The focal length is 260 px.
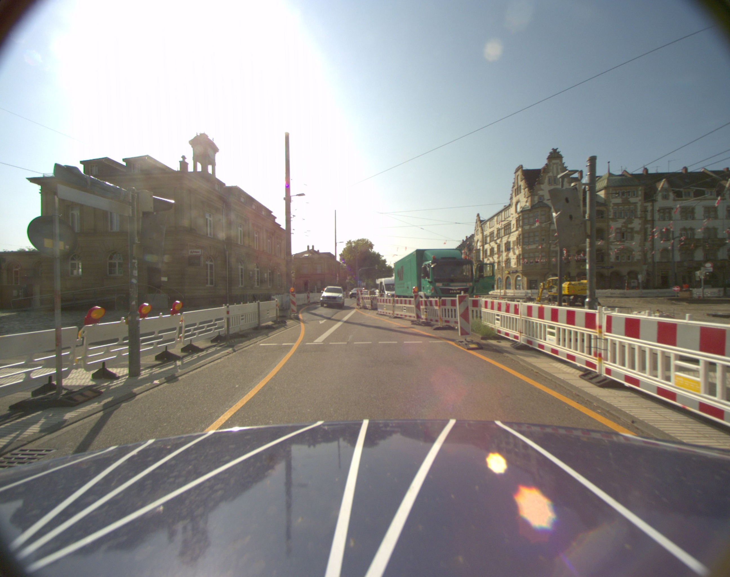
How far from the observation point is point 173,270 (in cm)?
1951

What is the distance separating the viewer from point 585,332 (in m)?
3.99

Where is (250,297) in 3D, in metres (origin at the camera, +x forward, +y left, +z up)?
(27.13, 12.26, -0.68)

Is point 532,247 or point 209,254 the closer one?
point 209,254

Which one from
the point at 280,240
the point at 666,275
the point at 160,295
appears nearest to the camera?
the point at 160,295

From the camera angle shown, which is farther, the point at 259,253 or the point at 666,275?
the point at 666,275

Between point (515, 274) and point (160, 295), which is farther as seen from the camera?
point (515, 274)

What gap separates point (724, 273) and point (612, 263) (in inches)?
770

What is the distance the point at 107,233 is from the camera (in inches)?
791

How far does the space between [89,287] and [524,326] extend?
29192mm

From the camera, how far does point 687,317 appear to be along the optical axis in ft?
53.8

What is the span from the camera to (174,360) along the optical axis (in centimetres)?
633

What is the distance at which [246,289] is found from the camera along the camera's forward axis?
27305 millimetres

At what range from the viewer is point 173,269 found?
19500 mm

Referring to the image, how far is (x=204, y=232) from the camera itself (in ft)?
73.6

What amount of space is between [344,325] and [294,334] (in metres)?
2.75

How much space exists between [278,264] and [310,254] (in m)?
33.3

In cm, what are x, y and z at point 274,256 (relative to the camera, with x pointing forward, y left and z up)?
(3371, 1205, 459)

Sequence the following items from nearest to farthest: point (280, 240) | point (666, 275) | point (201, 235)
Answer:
point (201, 235), point (280, 240), point (666, 275)

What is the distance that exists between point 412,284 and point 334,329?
18.8 feet

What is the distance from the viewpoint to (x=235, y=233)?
25594 mm

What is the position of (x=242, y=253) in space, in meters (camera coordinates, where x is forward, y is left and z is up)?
(26.49, 12.81, 3.85)

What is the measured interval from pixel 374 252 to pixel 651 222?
58.0 meters
